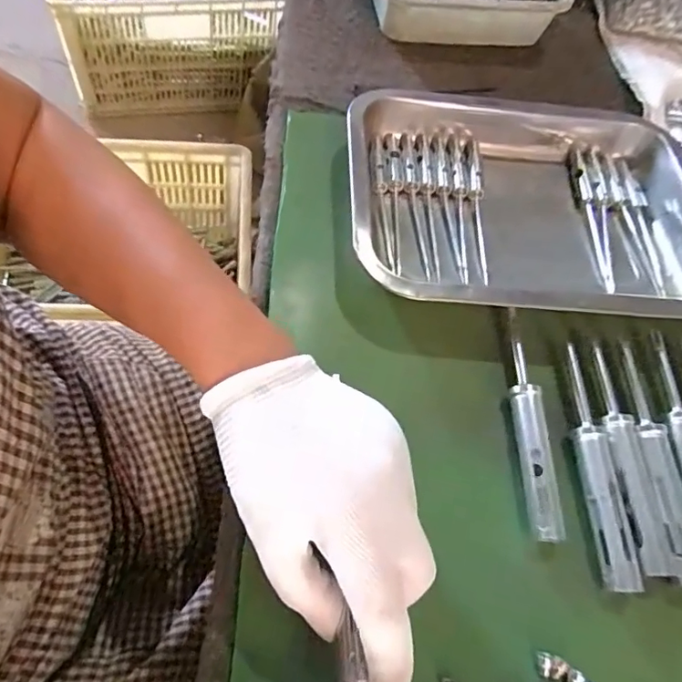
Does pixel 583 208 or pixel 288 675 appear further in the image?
pixel 583 208

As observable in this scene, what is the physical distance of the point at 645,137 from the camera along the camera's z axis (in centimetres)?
43.6

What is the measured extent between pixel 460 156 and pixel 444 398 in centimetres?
19.8

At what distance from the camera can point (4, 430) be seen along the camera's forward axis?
203 mm

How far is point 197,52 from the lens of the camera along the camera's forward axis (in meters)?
1.042

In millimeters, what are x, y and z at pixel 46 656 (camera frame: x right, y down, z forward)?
(-192, 206, 319)

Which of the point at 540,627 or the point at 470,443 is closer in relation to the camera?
the point at 540,627

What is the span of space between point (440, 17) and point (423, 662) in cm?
49.7

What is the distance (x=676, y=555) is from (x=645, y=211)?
0.827 ft

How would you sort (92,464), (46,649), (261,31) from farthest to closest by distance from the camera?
(261,31) > (92,464) > (46,649)

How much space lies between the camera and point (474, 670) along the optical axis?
0.271m

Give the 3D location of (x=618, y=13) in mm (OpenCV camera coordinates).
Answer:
(262, -315, 539)

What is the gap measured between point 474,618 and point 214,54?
1.127 meters

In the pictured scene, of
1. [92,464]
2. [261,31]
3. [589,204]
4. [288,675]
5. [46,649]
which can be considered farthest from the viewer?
[261,31]

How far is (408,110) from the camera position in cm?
41.3

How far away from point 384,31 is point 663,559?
46.8 cm

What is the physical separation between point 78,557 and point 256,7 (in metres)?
1.025

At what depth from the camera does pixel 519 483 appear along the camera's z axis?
322mm

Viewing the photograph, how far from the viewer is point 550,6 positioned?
18.92 inches

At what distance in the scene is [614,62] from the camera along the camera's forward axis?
532mm

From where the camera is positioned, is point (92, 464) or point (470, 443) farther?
point (92, 464)

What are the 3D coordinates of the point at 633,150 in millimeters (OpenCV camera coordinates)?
(226, -150, 444)

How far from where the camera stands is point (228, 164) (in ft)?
2.691
